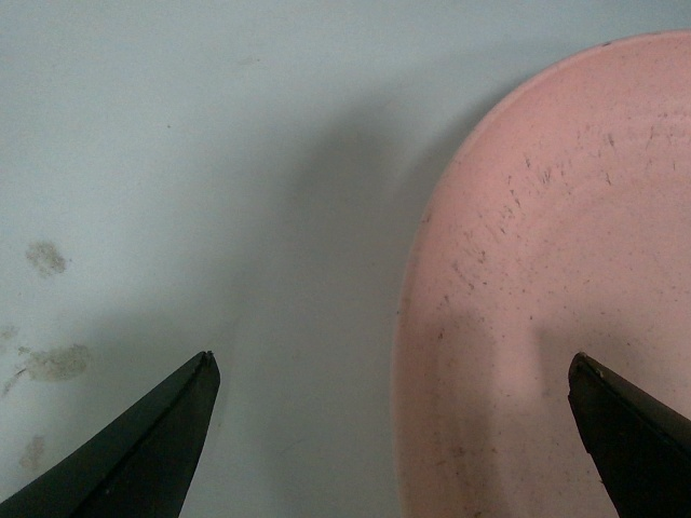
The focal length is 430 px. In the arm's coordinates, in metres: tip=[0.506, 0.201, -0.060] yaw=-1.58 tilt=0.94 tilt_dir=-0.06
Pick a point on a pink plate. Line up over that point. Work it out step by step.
Pink plate: at (540, 281)
Going straight down, the gripper lands at: (383, 356)
Error right in the image ~ 0.050 m
Error up in the image ~ 0.026 m
Image right, in the arm's axes = (cos(yaw), sin(yaw)) = (cos(-1.58), sin(-1.58)) = (-0.009, -1.000)
Image up, in the arm's axes = (-sin(yaw), cos(yaw)) = (1.000, -0.009)
Move = error right * image right + error up * image up = 0.050 * (-0.009, -1.000) + 0.026 * (1.000, -0.009) = (0.026, -0.050) m
New position = tip + move = (0.506, 0.201) + (0.026, -0.050) = (0.532, 0.151) m
Length of the move = sqrt(0.026**2 + (-0.050)**2) = 0.056 m
Lined up already (within 0.02 m)? 0.056 >= 0.02, so no
